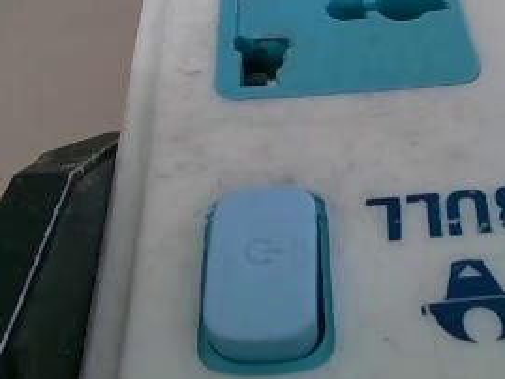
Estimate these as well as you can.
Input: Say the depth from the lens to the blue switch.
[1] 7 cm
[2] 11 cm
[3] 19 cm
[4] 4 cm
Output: 1
